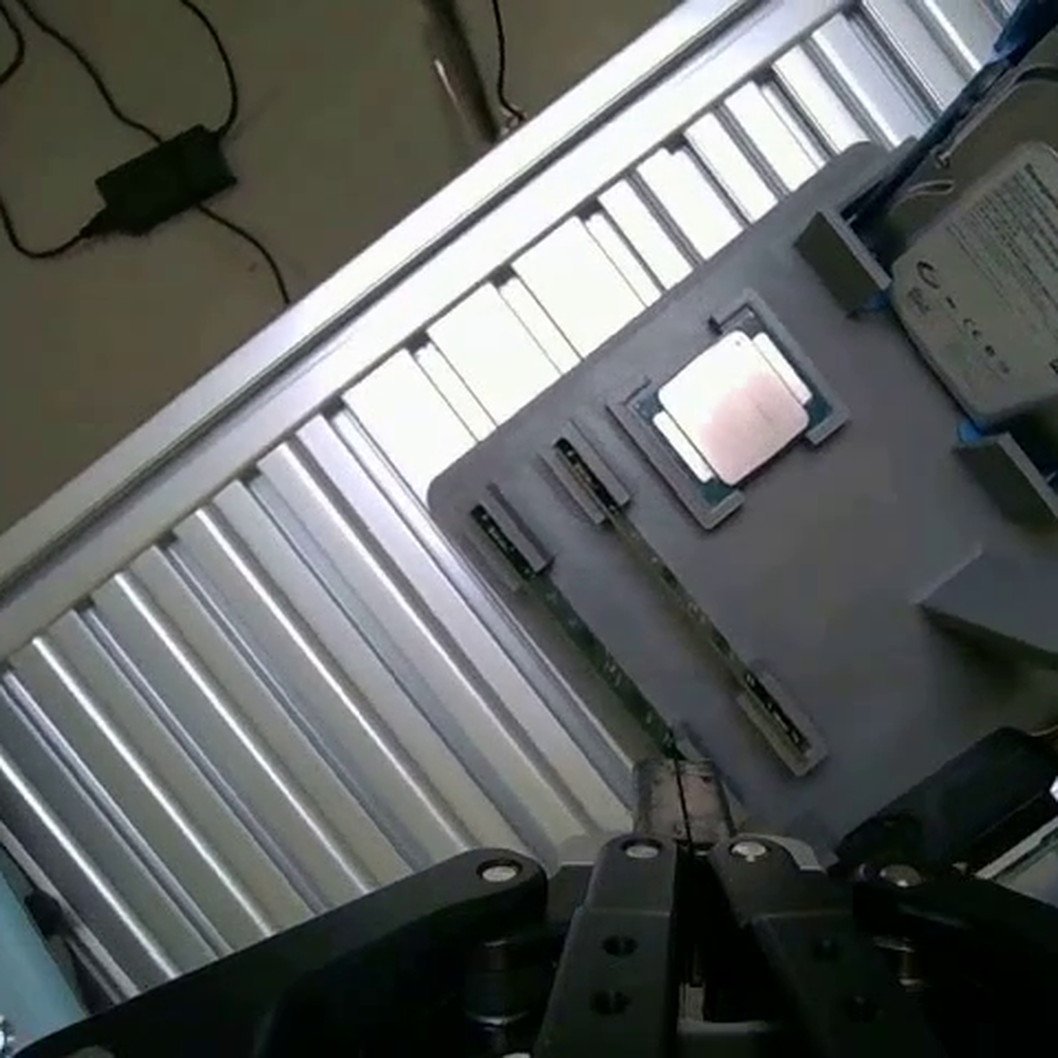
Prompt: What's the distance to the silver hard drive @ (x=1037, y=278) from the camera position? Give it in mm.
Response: 220 millimetres

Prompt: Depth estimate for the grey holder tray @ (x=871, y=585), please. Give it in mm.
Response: 311 millimetres

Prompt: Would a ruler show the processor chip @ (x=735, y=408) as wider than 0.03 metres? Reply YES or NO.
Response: YES

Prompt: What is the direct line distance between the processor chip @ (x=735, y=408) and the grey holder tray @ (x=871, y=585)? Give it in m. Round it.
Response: 0.08 metres

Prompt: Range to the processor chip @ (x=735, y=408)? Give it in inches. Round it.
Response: 12 inches

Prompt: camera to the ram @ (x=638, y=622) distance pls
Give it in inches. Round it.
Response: 12 inches

